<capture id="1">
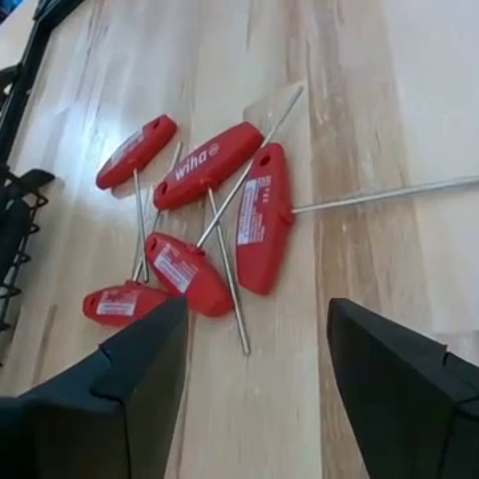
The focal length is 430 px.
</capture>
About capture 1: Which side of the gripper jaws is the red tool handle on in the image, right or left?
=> Left.
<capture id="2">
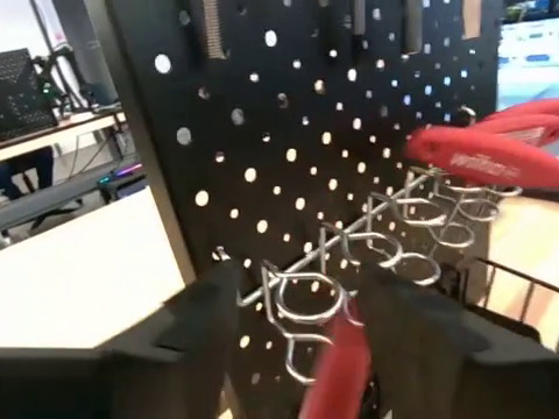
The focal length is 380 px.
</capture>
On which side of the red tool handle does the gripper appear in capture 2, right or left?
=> Left.
